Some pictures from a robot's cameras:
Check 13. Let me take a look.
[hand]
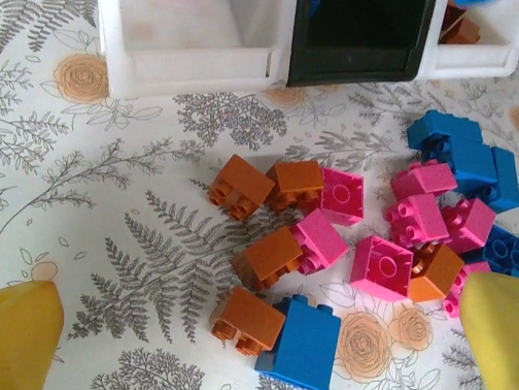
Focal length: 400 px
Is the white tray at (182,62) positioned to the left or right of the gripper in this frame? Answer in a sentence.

The lateral correction needed for the white tray at (182,62) is to the left.

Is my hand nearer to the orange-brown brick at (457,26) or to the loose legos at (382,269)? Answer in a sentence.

When the orange-brown brick at (457,26) and the loose legos at (382,269) are compared by distance to the fingertips, the closer is the loose legos.

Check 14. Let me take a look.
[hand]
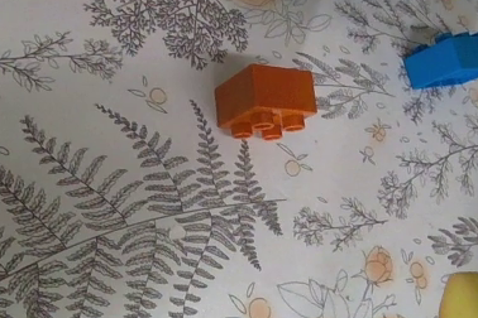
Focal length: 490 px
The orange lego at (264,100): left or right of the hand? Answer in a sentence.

The side of the gripper that the orange lego at (264,100) is on is the right.

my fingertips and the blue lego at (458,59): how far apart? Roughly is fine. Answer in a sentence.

The gap from the gripper tips to the blue lego at (458,59) is around 232 mm.

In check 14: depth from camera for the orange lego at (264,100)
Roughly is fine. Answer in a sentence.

The orange lego at (264,100) lies at roughly 197 mm from the camera.

